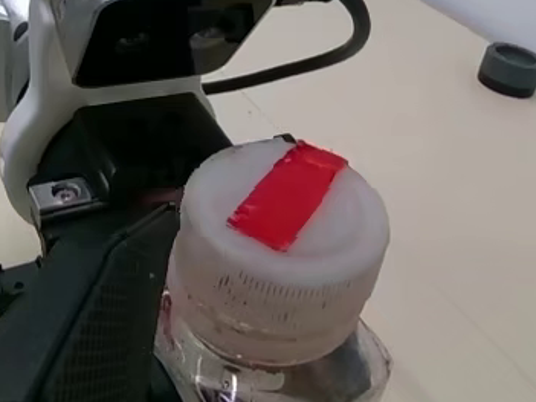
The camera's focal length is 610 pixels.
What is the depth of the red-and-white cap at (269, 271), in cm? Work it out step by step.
True span ~ 4.8 cm
Edges: (244, 357), (307, 145)
Apparent span = sqrt((307 - 244)**2 + (357 - 145)**2) = 221 px
Depth = focal length * true span / apparent span = 610 * 4.8 / 221 = 13.2 cm
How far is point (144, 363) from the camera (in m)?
0.083
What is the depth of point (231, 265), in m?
0.113
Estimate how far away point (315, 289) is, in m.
0.114
